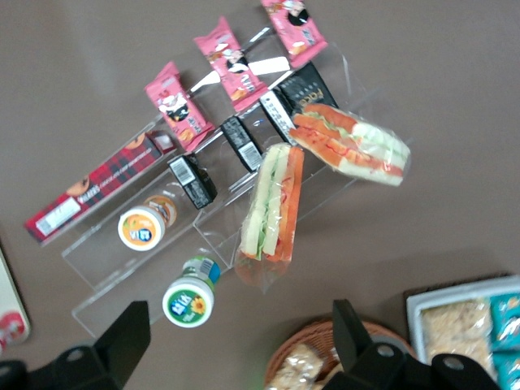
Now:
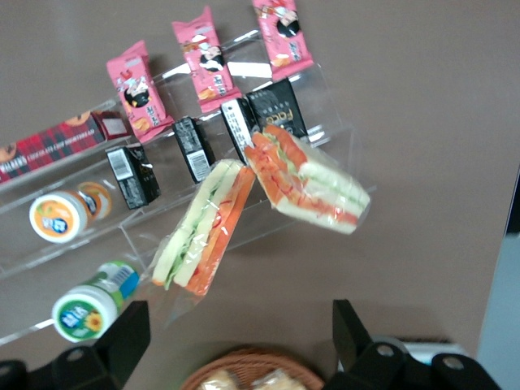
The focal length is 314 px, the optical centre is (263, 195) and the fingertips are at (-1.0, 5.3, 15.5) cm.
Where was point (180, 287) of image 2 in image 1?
[269, 257]
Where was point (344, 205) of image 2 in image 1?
[391, 159]
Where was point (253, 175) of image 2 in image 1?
[302, 153]
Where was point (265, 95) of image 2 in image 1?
[294, 81]
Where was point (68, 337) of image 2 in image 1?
[179, 323]
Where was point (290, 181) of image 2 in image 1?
[344, 144]
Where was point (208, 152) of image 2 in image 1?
[255, 143]
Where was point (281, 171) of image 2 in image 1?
[333, 139]
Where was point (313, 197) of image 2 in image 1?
[367, 153]
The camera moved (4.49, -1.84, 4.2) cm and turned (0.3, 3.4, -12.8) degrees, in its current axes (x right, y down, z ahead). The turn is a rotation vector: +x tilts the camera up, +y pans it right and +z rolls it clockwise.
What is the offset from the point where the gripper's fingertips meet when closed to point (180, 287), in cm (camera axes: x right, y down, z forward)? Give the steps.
Same point in image 1: (269, 257)
Lens distortion: small
Without the rotation = (269, 257) rotated by (-0.3, -3.4, 12.8) degrees = (236, 257)
Shift in x = 236 - 180 = 56 px
Pixels from centre = 236 - 263 = -27 px
Depth = (focal length * move right - pixels from centre * move ahead) / shift = (314 * 4.49 - (-27) * 4.2) / 56 = (1409.86 - (-113.4)) / 56 = 1523.26 / 56 = 27.2 cm
Right of the camera = (x - centre x) * depth / focal length = (180 - 263) * 27.2 / 314 = -7.2 cm
Down from the camera = (y - centre y) * depth / focal length = (287 - 195) * 27.2 / 314 = 8.0 cm
From the fingertips = (right, down, depth) - fingertips = (-7.2, 8.0, 27.2) - (-1.0, 5.3, 15.5) = (-6.2, 2.7, 11.7) cm
Between the fingers? no
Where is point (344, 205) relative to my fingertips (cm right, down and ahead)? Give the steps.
Same point in image 1: (391, 159)
Lens distortion: small
Without the rotation = (391, 159) rotated by (-0.3, -3.4, 12.8) degrees = (374, 188)
Shift in x = 374 - 344 = 30 px
Pixels from centre = 374 - 263 = 111 px
Depth = (focal length * move right - pixels from centre * move ahead) / shift = (314 * 4.49 - 111 * 4.2) / 30 = (1409.86 - 466.2) / 30 = 943.66 / 30 = 31.5 cm
Right of the camera = (x - centre x) * depth / focal length = (344 - 263) * 31.5 / 314 = 8.1 cm
Down from the camera = (y - centre y) * depth / focal length = (205 - 195) * 31.5 / 314 = 1.0 cm
From the fingertips = (right, down, depth) - fingertips = (8.1, 1.0, 31.5) - (-1.0, 5.3, 15.5) = (9.1, -4.3, 16.0) cm
Between the fingers? no
